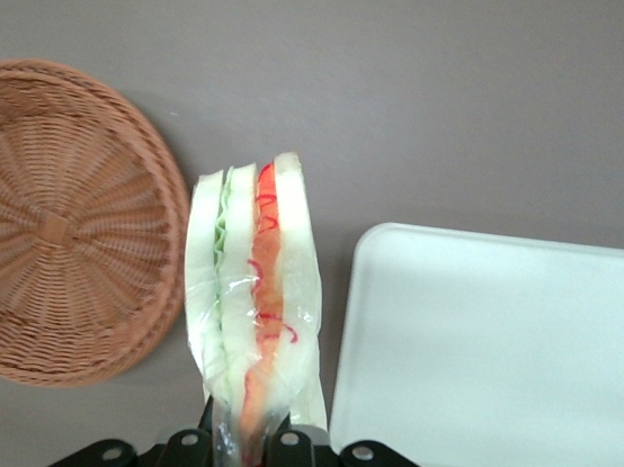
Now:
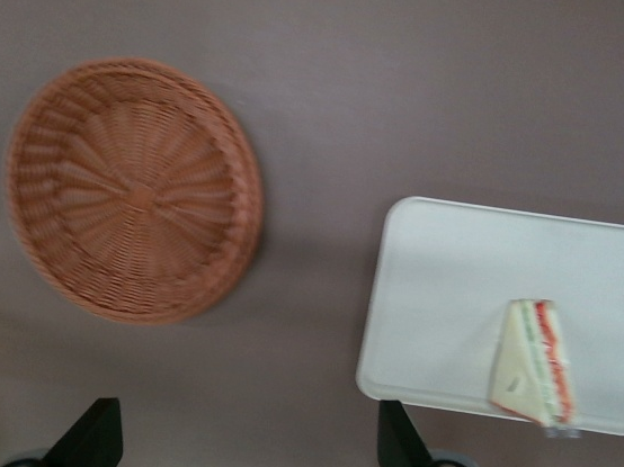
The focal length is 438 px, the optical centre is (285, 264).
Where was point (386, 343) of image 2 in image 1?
[363, 403]
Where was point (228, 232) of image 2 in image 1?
[161, 270]
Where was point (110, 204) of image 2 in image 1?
[21, 239]
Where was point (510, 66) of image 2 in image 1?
[499, 63]
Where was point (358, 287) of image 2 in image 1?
[325, 335]
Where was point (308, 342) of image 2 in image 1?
hidden
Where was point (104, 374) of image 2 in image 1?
[23, 443]
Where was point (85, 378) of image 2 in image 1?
[0, 448]
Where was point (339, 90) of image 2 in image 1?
[292, 96]
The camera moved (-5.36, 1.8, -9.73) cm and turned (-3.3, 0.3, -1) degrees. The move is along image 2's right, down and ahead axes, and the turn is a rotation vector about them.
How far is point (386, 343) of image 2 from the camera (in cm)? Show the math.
Same point in image 1: (363, 403)
Lens distortion: small
Without the rotation = (363, 403) rotated by (3.3, -0.3, 1) degrees = (357, 377)
Parallax in y = 377 - 343 = 34 px
Pixels from centre = 377 - 264 = 113 px
Depth = (focal length * move down - pixels from centre * move ahead) / parallax = (438 * 1.8 - 113 * (-9.73)) / 34 = (788.4 - (-1099.49)) / 34 = 1887.89 / 34 = 55.5 cm
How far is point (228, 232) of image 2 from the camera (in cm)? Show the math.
Same point in image 1: (161, 270)
Lens distortion: small
Without the rotation = (161, 270) rotated by (3.3, -0.3, 1) degrees = (159, 243)
Parallax in x = 159 - 228 = -69 px
Pixels from centre = 159 - 285 = -126 px
Depth = (focal length * move right - pixels from centre * move ahead) / parallax = (438 * (-5.36) - (-126) * (-9.73)) / (-69) = (-2347.68 - 1225.98) / (-69) = -3573.66 / (-69) = 51.8 cm
